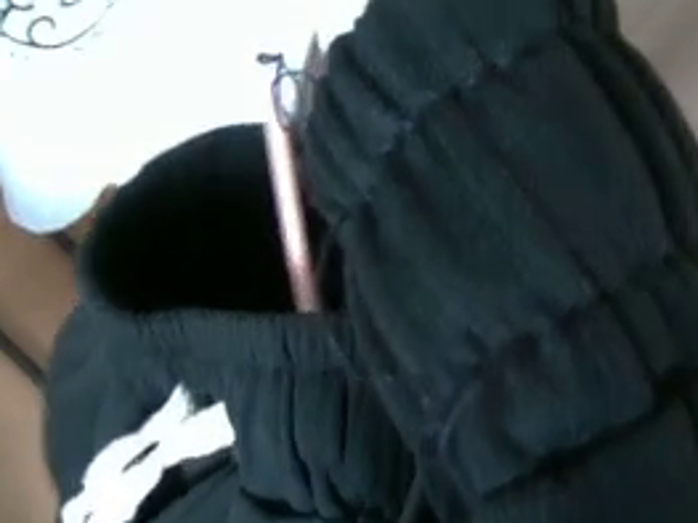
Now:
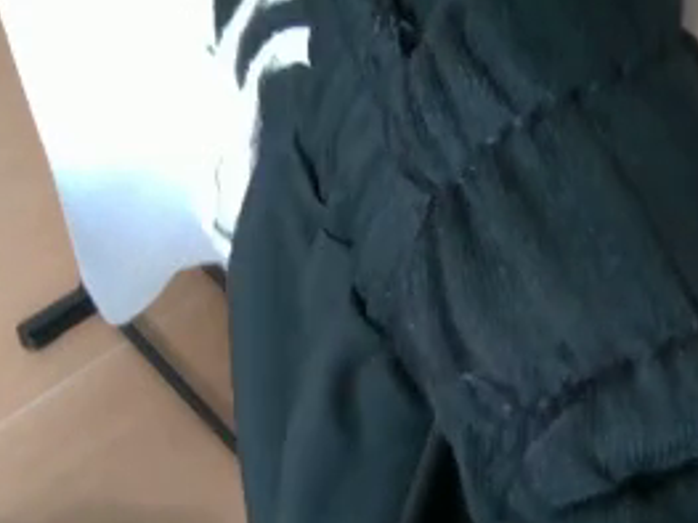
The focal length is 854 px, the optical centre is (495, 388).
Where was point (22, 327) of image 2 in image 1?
out of view
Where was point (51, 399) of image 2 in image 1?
out of view
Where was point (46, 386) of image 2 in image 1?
out of view
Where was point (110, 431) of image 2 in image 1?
out of view
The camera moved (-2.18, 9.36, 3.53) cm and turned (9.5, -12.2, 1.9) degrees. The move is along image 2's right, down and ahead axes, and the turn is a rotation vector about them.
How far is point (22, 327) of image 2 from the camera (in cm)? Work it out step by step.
In image 1: out of view, so can't triangulate
Depth by eye ≈ 121.0 cm
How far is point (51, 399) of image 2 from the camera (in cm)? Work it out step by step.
In image 1: out of view, so can't triangulate
Depth by eye ≈ 119.1 cm
